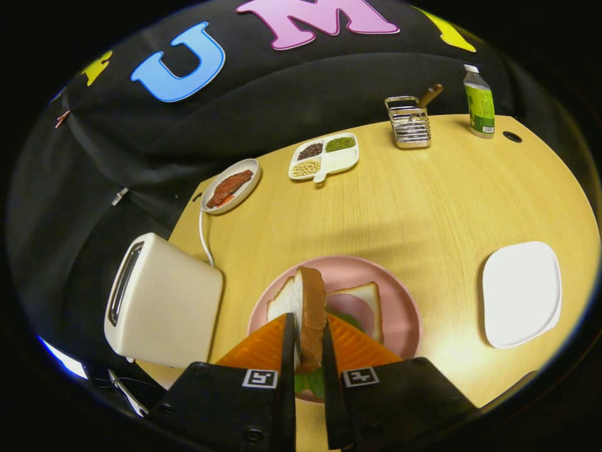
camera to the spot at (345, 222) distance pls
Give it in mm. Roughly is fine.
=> 299
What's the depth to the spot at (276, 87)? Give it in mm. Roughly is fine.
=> 430
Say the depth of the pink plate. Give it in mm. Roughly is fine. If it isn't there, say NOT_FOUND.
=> 178
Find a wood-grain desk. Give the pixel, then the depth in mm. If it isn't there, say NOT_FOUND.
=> (402, 207), 269 millimeters
